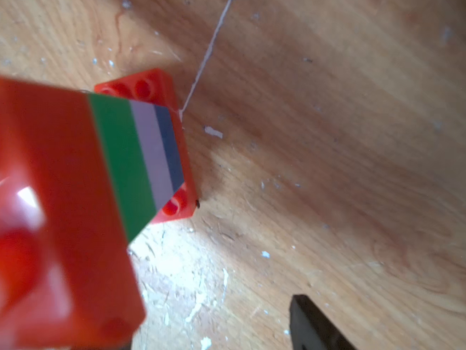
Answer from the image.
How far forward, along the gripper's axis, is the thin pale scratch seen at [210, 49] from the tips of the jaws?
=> 6.8 centimeters.
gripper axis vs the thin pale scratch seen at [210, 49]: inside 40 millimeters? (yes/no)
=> No.
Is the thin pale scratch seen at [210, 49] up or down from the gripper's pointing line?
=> Up.
